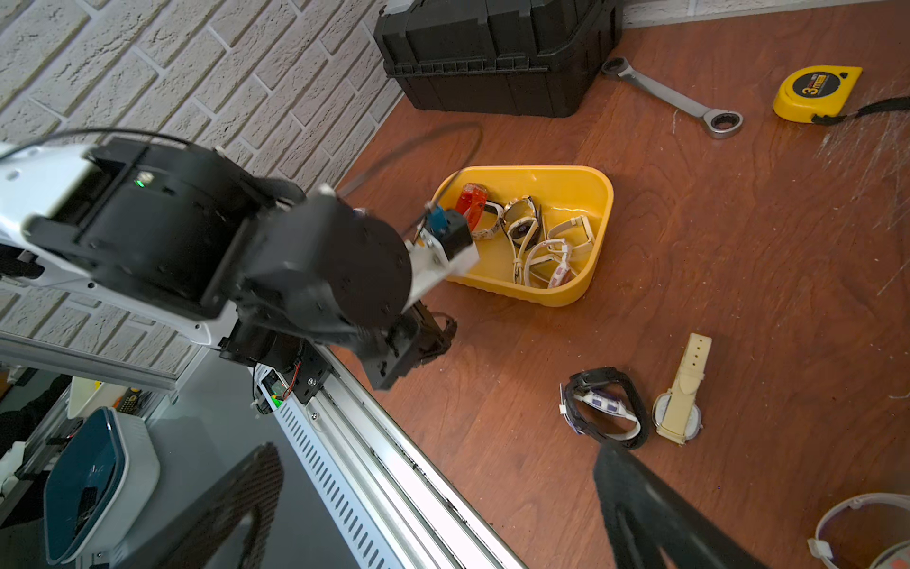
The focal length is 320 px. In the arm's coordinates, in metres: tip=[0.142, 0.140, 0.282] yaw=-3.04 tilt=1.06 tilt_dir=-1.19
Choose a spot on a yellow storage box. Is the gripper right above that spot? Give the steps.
Yellow storage box: at (558, 295)
Going straight down, the gripper lands at: (569, 477)
Offset right in the picture ≈ 0.023 m (as if seen from straight overhead; perspective puts the point's pixel left of the landing spot)
Offset up in the picture ≈ 0.161 m
Picture right, in the arm's axes = (cos(yaw), sin(yaw)) = (cos(-3.04), sin(-3.04)) = (-0.995, -0.101)
Picture up, in the arm's axes = (-sin(yaw), cos(yaw)) = (0.101, -0.995)
Move = offset right × picture right + offset up × picture up = 0.023 × (-0.995, -0.101) + 0.161 × (0.101, -0.995) = (-0.007, -0.163) m
Goal = tip + move = (0.142, 0.140) + (-0.007, -0.163) = (0.135, -0.023) m
Length of the move = √((-0.007)² + (-0.163)²) = 0.163 m
Lined up (within 0.02 m)? 0.163 ≥ 0.02, so no
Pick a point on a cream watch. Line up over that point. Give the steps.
Cream watch: at (681, 390)
Going straight down, the gripper lands at: (569, 477)
Offset right in the picture ≈ 0.106 m
Offset up in the picture ≈ 0.060 m
Picture right, in the arm's axes = (cos(yaw), sin(yaw)) = (cos(-3.04), sin(-3.04)) = (-0.995, -0.101)
Picture up, in the arm's axes = (-sin(yaw), cos(yaw)) = (0.101, -0.995)
Move = offset right × picture right + offset up × picture up = 0.106 × (-0.995, -0.101) + 0.060 × (0.101, -0.995) = (-0.099, -0.070) m
Goal = tip + move = (0.142, 0.140) + (-0.099, -0.070) = (0.043, 0.070) m
Length of the move = √((-0.099)² + (-0.070)²) = 0.121 m
Lined up already (within 0.02 m)? 0.121 ≥ 0.02, so no
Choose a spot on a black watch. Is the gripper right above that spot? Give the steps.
Black watch: at (604, 409)
Going straight down, the gripper lands at: (569, 477)
Offset right in the picture ≈ 0.043 m
Offset up in the picture ≈ 0.052 m
Picture right, in the arm's axes = (cos(yaw), sin(yaw)) = (cos(-3.04), sin(-3.04)) = (-0.995, -0.101)
Picture up, in the arm's axes = (-sin(yaw), cos(yaw)) = (0.101, -0.995)
Move = offset right × picture right + offset up × picture up = 0.043 × (-0.995, -0.101) + 0.052 × (0.101, -0.995) = (-0.038, -0.056) m
Goal = tip + move = (0.142, 0.140) + (-0.038, -0.056) = (0.104, 0.084) m
Length of the move = √((-0.038)² + (-0.056)²) = 0.068 m
Lined up (within 0.02 m)? 0.068 ≥ 0.02, so no
